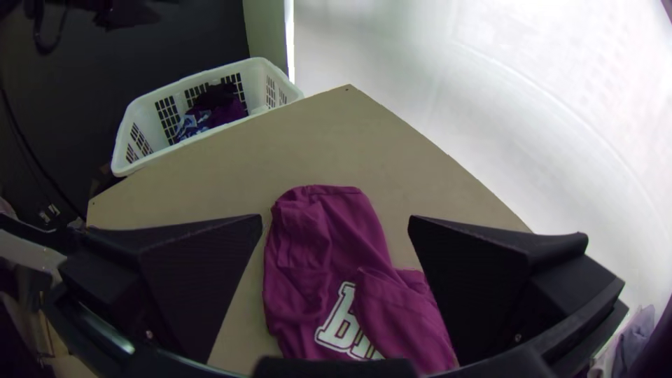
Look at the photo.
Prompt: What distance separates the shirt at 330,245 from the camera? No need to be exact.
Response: Around 30 cm.

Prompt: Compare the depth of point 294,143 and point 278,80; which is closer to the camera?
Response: Point 294,143, I think.

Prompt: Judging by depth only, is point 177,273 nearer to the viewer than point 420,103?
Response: Yes

